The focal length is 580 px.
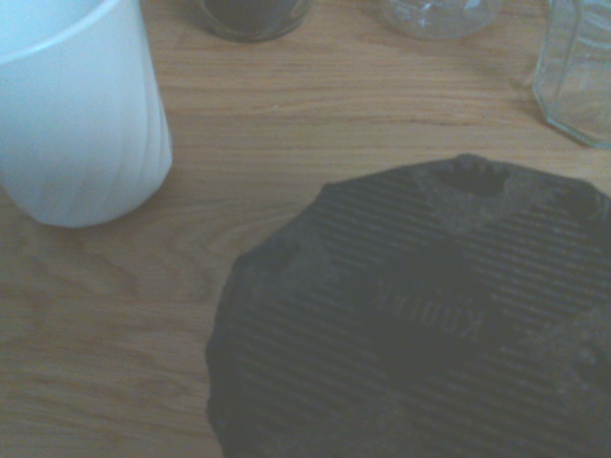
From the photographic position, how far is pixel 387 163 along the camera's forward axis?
0.276 meters

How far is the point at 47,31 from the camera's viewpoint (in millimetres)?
253

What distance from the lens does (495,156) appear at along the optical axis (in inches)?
10.78

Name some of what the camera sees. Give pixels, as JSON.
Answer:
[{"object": "ribbed dark lid", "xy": [410, 315]}]
